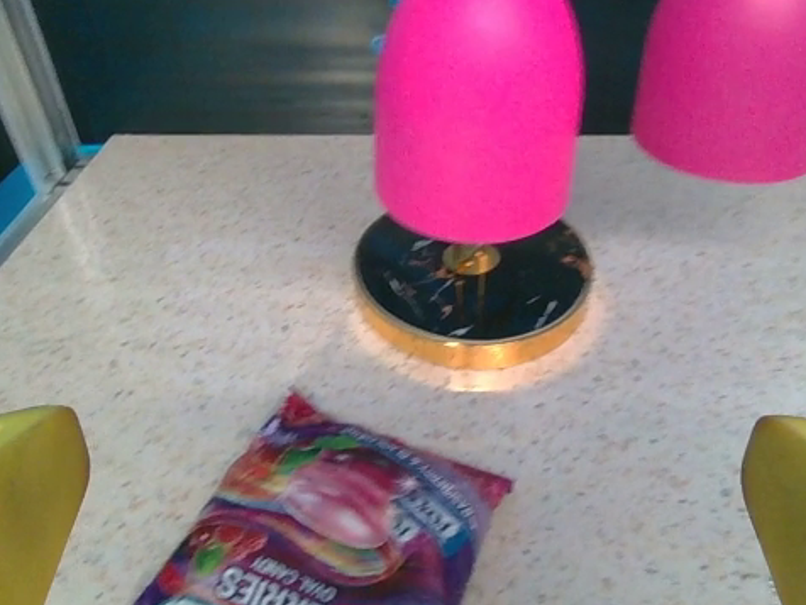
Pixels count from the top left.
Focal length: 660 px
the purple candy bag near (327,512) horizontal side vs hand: Left.
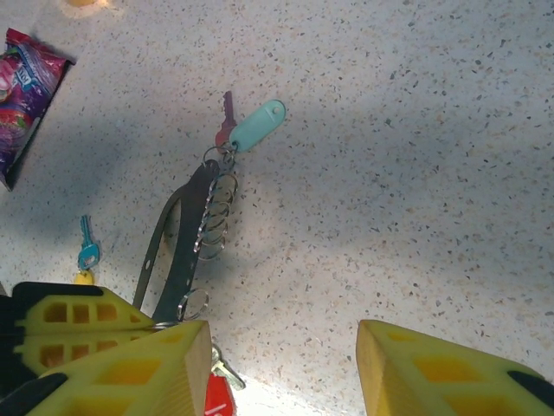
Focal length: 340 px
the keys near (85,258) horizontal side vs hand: Left.
